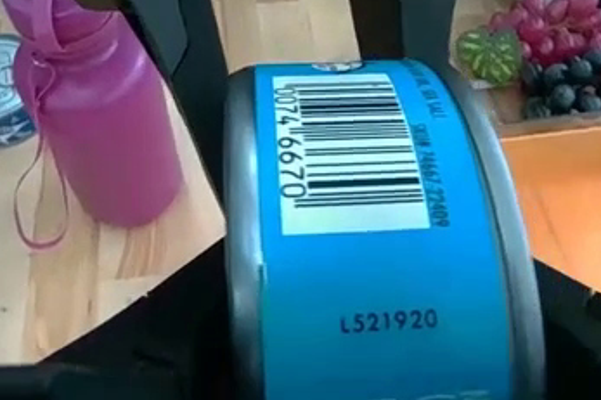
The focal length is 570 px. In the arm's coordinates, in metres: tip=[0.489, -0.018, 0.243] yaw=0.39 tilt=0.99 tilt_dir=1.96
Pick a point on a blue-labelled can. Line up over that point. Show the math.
Blue-labelled can: pixel (387, 316)
Spot straight below the gripper: (361, 252)
Offset right in the image ≈ -0.003 m
Offset up in the image ≈ -0.028 m
Image right, in the arm's axes = (cos(yaw), sin(yaw)) = (cos(0.39), sin(0.39)) = (0.925, 0.380)
Image up, in the arm's axes = (-sin(yaw), cos(yaw)) = (-0.380, 0.925)
Move = offset right × image right + offset up × image up = -0.003 × (0.925, 0.380) + (-0.028) × (-0.380, 0.925) = (0.008, -0.027) m
Target = tip + move = (0.489, -0.018) + (0.008, -0.027) = (0.497, -0.045) m
Length of the move = √(0.008² + (-0.027)²) = 0.028 m
Lined up before the move (within 0.02 m)? 0.028 ≥ 0.02, so no
